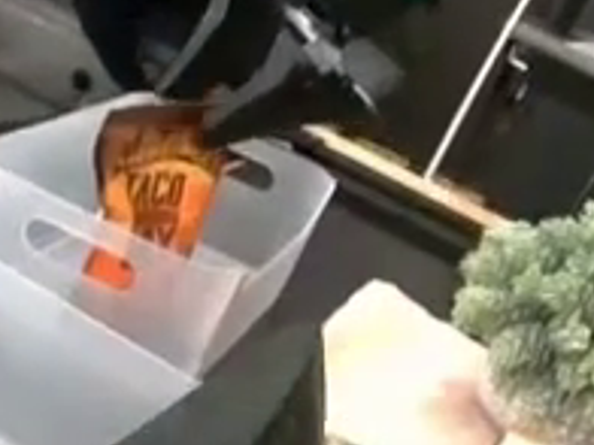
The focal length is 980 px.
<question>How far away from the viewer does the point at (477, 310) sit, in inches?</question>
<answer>Approx. 20.6 inches.</answer>
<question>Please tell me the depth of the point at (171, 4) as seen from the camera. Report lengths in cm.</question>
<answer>Approx. 261.8 centimetres.</answer>
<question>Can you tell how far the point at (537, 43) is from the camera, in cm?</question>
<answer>Approx. 117.0 centimetres.</answer>
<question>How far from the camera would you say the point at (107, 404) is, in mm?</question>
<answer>Approx. 407 millimetres.</answer>
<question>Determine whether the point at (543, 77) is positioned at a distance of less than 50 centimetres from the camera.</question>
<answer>No.</answer>
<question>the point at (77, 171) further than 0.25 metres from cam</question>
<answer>Yes.</answer>
